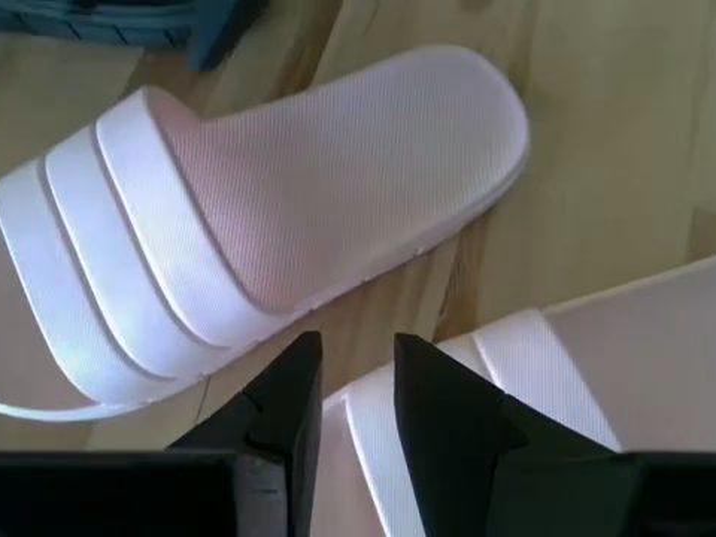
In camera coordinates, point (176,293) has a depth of 0.14 m.
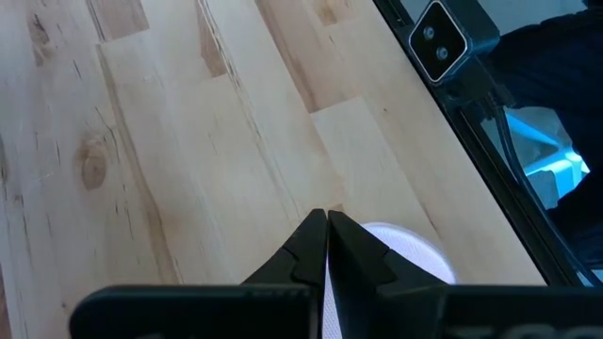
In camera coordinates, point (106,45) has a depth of 0.24 m.
